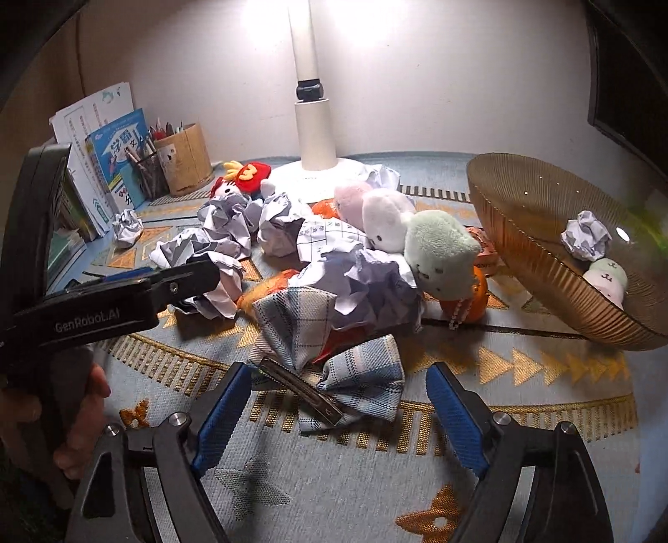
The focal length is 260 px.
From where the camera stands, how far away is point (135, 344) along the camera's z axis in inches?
6.80

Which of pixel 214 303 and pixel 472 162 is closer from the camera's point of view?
pixel 214 303

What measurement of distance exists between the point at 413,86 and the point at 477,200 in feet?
0.824

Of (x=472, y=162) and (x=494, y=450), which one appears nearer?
(x=494, y=450)

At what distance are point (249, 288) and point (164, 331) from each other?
85 millimetres

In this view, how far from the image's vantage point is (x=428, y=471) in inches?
4.13

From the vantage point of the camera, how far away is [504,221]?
12.7 centimetres

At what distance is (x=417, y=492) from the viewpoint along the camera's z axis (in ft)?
0.321

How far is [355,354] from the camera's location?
0.117 m

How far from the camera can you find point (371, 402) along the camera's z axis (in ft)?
0.373

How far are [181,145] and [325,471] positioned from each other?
47.8 cm

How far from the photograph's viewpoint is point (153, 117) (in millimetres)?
345

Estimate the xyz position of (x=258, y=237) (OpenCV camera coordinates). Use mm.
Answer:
(-68, -50, 210)

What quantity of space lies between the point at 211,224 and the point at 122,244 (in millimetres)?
218

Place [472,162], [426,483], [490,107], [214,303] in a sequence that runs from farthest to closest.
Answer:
[490,107] → [472,162] → [214,303] → [426,483]

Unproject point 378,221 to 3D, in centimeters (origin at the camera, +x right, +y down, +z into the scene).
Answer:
(2.3, -4.2, 14.0)

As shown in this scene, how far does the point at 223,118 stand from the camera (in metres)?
0.352

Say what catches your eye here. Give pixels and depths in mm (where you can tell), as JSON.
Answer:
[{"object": "three-ball plush", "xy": [401, 226], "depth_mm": 130}, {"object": "ribbed amber bowl", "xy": [539, 234], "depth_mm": 219}, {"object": "plaid bow", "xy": [365, 369], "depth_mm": 112}, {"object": "small plush", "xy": [608, 278]}]
